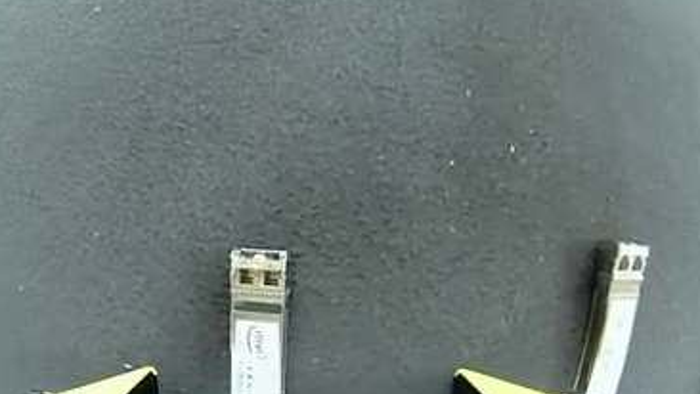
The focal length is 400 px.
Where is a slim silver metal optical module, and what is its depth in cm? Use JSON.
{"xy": [257, 268], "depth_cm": 10.0}
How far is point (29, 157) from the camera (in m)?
0.113
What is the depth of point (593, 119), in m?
0.101
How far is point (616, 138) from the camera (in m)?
0.100
